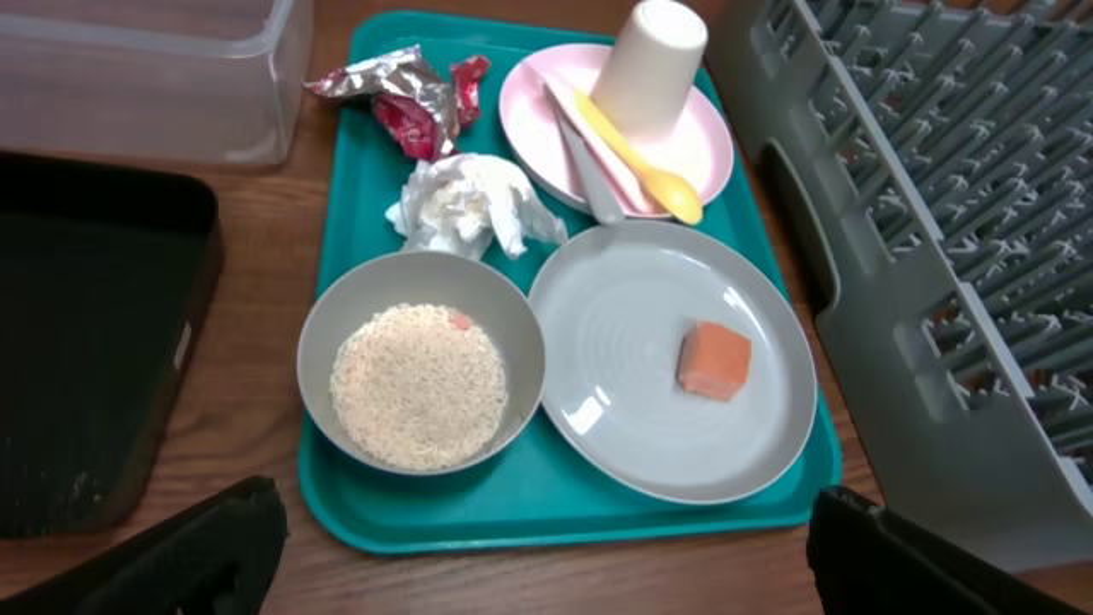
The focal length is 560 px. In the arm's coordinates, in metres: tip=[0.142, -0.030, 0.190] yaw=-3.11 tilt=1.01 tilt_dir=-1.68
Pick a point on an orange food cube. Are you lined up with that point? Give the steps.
Orange food cube: pixel (714, 356)
Spot straight below the gripper: (452, 588)
Error right in the image ≈ 0.141 m
Error up in the image ≈ 0.127 m
Image right, in the arm's axes = (cos(yaw), sin(yaw)) = (cos(-3.11), sin(-3.11)) = (-1.000, -0.032)
Image up, in the arm's axes = (-sin(yaw), cos(yaw)) = (0.032, -1.000)
Move = error right × image right + error up × image up = 0.141 × (-1.000, -0.032) + 0.127 × (0.032, -1.000) = (-0.137, -0.132) m
Target = tip + move = (0.142, -0.030) + (-0.137, -0.132) = (0.005, -0.162) m
Length of the move = √((-0.137)² + (-0.132)²) = 0.190 m
Lined up (within 0.02 m)? 0.190 ≥ 0.02, so no
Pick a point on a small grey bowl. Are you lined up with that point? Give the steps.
Small grey bowl: pixel (438, 279)
Spot straight below the gripper: (452, 588)
Error right in the image ≈ -0.025 m
Error up in the image ≈ 0.154 m
Image right, in the arm's axes = (cos(yaw), sin(yaw)) = (cos(-3.11), sin(-3.11)) = (-1.000, -0.032)
Image up, in the arm's axes = (-sin(yaw), cos(yaw)) = (0.032, -1.000)
Move = error right × image right + error up × image up = -0.025 × (-1.000, -0.032) + 0.154 × (0.032, -1.000) = (0.030, -0.153) m
Target = tip + move = (0.142, -0.030) + (0.030, -0.153) = (0.172, -0.183) m
Length of the move = √(0.030² + (-0.153)²) = 0.156 m
Lined up (within 0.02 m)? 0.156 ≥ 0.02, so no
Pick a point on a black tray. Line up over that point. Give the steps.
Black tray: pixel (111, 245)
Spot straight below the gripper: (452, 588)
Error right in the image ≈ -0.209 m
Error up in the image ≈ 0.169 m
Image right, in the arm's axes = (cos(yaw), sin(yaw)) = (cos(-3.11), sin(-3.11)) = (-1.000, -0.032)
Image up, in the arm's axes = (-sin(yaw), cos(yaw)) = (0.032, -1.000)
Move = error right × image right + error up × image up = -0.209 × (-1.000, -0.032) + 0.169 × (0.032, -1.000) = (0.214, -0.162) m
Target = tip + move = (0.142, -0.030) + (0.214, -0.162) = (0.356, -0.192) m
Length of the move = √(0.214² + (-0.162)²) = 0.268 m
Lined up already (within 0.02 m)? 0.268 ≥ 0.02, so no
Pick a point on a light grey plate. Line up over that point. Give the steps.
Light grey plate: pixel (639, 279)
Spot straight below the gripper: (452, 588)
Error right in the image ≈ 0.106 m
Error up in the image ≈ 0.188 m
Image right, in the arm's axes = (cos(yaw), sin(yaw)) = (cos(-3.11), sin(-3.11)) = (-1.000, -0.032)
Image up, in the arm's axes = (-sin(yaw), cos(yaw)) = (0.032, -1.000)
Move = error right × image right + error up × image up = 0.106 × (-1.000, -0.032) + 0.188 × (0.032, -1.000) = (-0.100, -0.191) m
Target = tip + move = (0.142, -0.030) + (-0.100, -0.191) = (0.042, -0.221) m
Length of the move = √((-0.100)² + (-0.191)²) = 0.216 m
Lined up already (within 0.02 m)? 0.216 ≥ 0.02, so no
